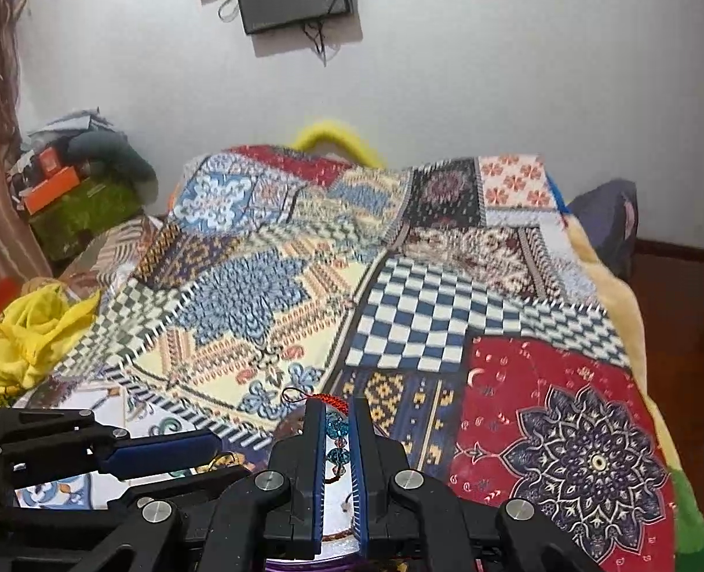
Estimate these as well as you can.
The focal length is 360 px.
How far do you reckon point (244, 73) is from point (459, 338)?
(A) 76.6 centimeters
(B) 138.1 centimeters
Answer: B
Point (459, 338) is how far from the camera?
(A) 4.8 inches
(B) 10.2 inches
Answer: B
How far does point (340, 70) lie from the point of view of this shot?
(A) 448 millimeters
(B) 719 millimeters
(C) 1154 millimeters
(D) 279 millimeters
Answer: C
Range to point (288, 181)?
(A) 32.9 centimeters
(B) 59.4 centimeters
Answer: B
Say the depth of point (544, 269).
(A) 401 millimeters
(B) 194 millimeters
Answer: A
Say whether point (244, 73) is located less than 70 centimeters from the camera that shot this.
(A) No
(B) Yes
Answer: A
